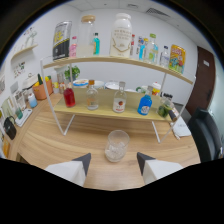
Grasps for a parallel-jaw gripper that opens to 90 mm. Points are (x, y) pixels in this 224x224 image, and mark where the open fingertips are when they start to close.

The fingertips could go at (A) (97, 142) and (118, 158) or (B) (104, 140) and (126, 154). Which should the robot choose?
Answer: B

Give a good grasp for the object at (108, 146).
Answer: [[104, 139], [130, 146]]

